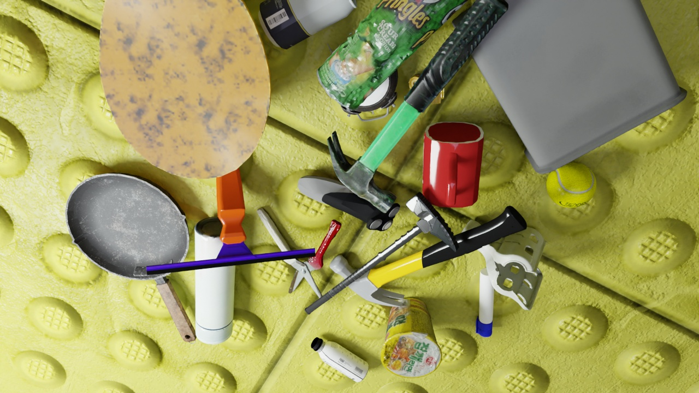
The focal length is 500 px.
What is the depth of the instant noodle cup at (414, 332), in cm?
84.3
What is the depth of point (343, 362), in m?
0.910
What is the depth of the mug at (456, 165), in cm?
69.1
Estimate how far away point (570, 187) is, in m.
0.684
